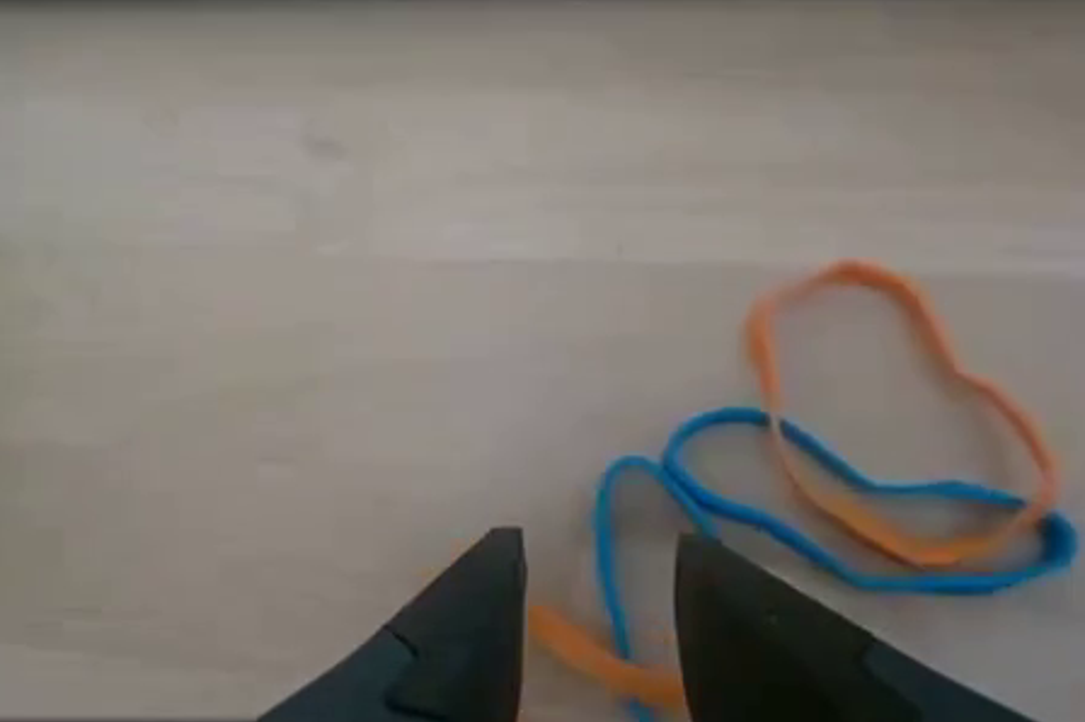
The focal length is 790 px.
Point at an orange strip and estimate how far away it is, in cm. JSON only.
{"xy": [923, 553], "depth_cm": 15.1}
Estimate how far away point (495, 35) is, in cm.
17.4
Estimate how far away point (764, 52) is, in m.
0.17
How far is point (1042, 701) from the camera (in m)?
0.15
